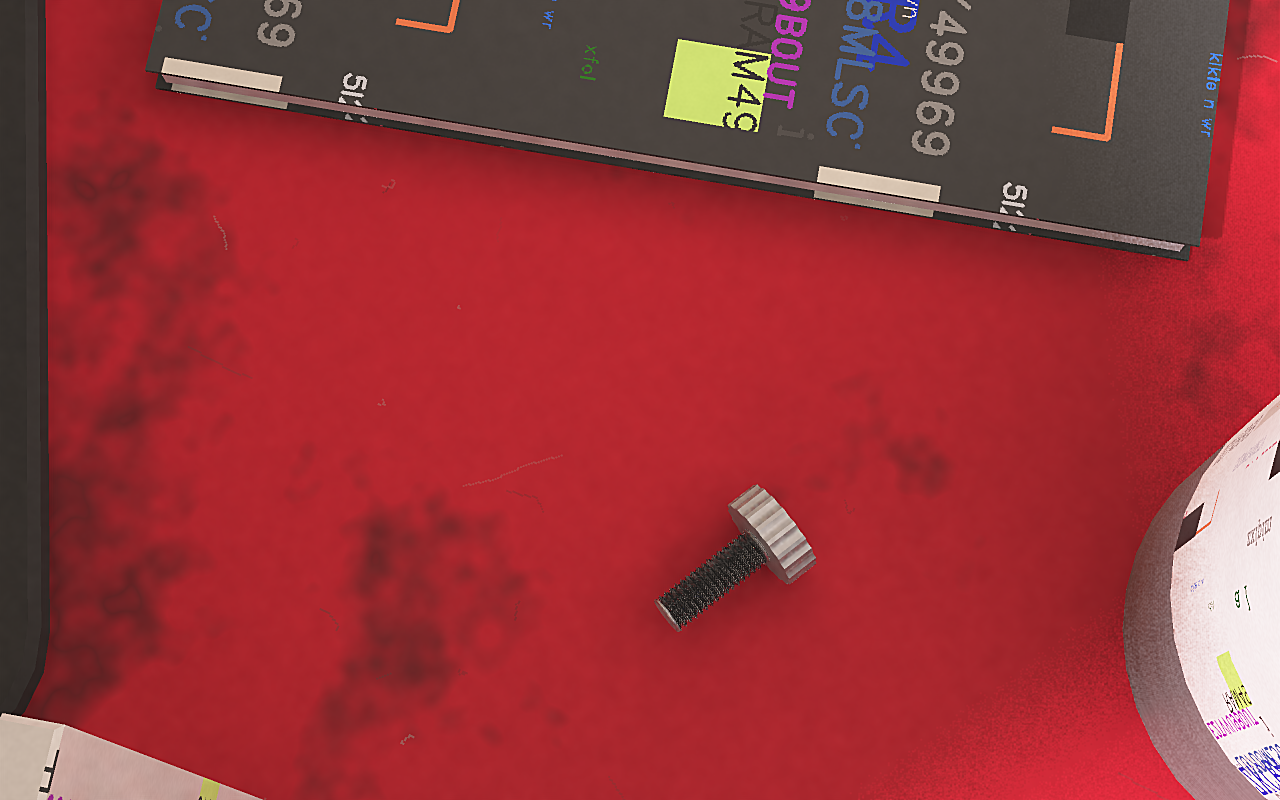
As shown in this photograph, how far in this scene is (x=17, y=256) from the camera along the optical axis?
1.390 feet

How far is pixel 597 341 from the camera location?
16.89 inches

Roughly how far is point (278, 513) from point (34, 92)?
0.328 feet

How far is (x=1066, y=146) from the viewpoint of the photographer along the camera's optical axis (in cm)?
42.8

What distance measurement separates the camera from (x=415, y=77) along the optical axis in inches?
17.03

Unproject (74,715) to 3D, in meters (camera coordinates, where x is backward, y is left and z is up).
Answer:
(-0.411, 0.109, -0.061)

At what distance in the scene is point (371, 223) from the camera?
1.429 feet

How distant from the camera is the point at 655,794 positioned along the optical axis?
407 mm

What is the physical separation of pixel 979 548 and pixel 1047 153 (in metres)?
0.08

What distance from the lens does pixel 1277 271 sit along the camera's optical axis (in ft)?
1.42

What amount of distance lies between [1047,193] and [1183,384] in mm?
47

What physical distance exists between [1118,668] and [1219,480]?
0.219 ft

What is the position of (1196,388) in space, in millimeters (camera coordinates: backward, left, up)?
(-426, -111, 2)

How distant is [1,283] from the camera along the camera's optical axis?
1.386ft

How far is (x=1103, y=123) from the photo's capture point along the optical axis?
42.9cm

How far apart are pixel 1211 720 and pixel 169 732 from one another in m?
0.19

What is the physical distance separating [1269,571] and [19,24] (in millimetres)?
270

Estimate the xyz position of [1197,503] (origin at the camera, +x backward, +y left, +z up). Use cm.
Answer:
(-37.0, -9.6, -1.8)
